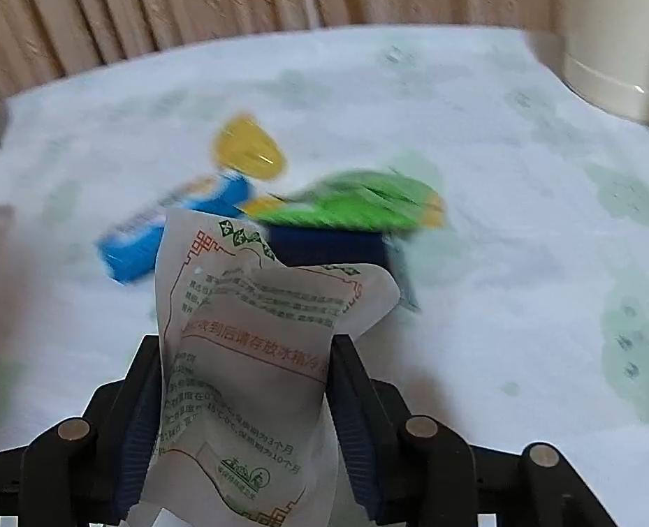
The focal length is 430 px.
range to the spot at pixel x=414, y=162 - 10.8 in.
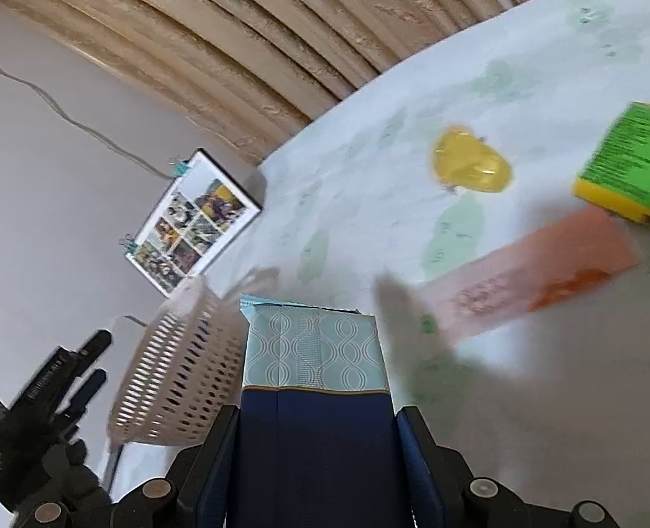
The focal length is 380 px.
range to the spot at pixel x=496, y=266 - 6.7 in.
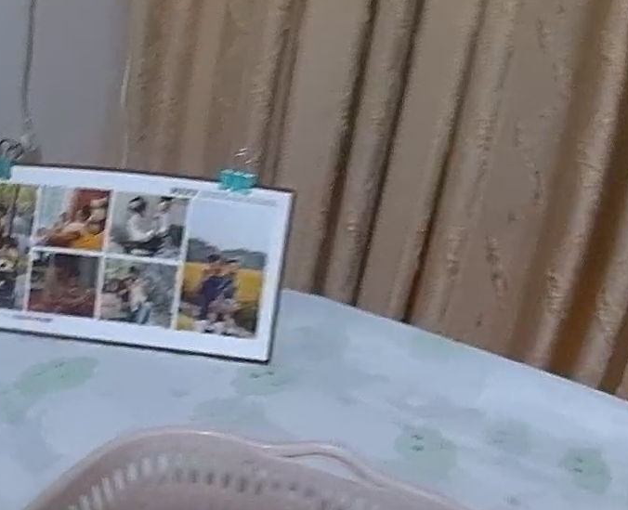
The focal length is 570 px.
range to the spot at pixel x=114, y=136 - 45.9 in.
